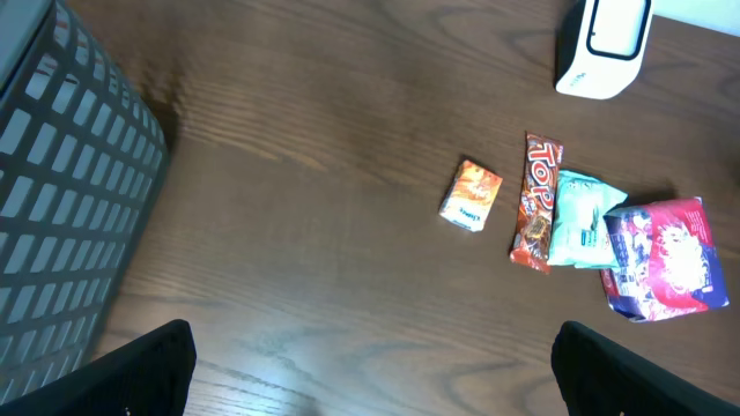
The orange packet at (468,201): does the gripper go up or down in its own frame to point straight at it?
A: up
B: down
B: down

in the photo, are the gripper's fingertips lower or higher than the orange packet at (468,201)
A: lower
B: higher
A: lower

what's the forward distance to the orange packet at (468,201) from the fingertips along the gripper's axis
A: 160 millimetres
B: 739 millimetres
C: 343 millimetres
C: 343 millimetres

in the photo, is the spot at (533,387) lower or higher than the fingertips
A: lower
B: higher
A: lower

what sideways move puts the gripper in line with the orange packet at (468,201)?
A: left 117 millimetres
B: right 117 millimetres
B: right 117 millimetres

